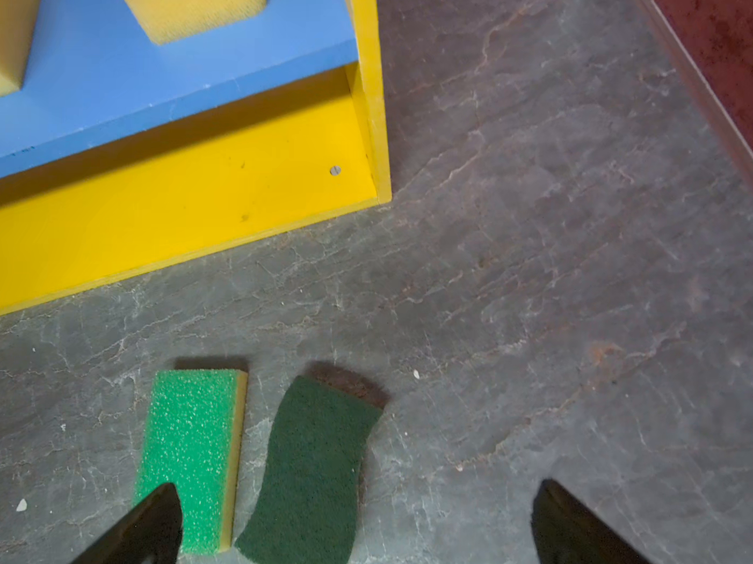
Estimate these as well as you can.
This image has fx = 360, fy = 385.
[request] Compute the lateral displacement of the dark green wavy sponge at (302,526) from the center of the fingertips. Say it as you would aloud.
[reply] Three centimetres left
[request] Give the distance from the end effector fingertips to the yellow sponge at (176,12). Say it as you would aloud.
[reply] Twenty-three centimetres
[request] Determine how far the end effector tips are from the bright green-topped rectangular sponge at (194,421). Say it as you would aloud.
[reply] Twenty-one centimetres
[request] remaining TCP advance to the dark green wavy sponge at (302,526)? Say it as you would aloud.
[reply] Eight centimetres
